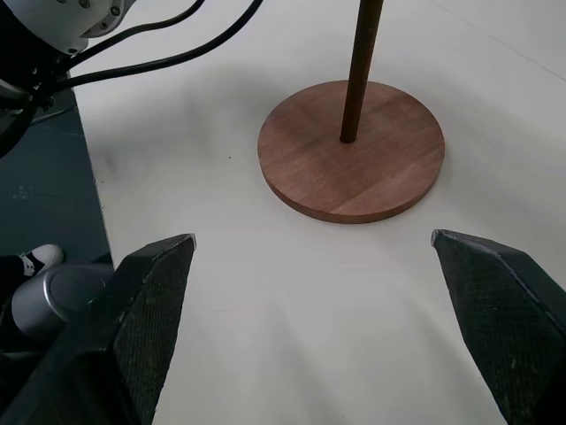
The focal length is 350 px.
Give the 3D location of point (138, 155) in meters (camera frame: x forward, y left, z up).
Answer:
(0.296, 0.119, 0.049)

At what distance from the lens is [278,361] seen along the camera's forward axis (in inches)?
7.71

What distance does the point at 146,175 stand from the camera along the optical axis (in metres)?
0.283

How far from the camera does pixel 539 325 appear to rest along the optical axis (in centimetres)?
6.1

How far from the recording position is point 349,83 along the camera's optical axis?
9.18 inches

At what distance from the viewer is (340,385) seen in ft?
0.608

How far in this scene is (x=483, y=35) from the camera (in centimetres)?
34.4

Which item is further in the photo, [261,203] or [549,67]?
[549,67]

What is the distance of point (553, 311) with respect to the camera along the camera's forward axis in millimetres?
60

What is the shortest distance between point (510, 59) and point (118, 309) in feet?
1.286

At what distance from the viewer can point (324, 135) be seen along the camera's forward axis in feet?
0.892

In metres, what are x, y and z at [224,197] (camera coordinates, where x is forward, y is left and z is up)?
(0.264, 0.041, 0.012)

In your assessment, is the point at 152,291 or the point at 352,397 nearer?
the point at 152,291

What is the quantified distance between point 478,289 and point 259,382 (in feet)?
0.479

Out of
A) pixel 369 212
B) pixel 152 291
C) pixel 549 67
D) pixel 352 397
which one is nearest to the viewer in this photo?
pixel 152 291

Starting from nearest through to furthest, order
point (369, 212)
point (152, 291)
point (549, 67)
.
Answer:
point (152, 291) < point (369, 212) < point (549, 67)

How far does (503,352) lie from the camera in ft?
0.228

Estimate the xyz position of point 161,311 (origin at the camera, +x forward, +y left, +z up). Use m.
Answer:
(0.076, 0.025, -0.022)

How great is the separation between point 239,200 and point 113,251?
97 mm

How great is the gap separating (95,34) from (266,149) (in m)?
0.136

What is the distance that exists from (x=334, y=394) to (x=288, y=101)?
0.732 ft

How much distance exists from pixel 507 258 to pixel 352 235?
165 millimetres
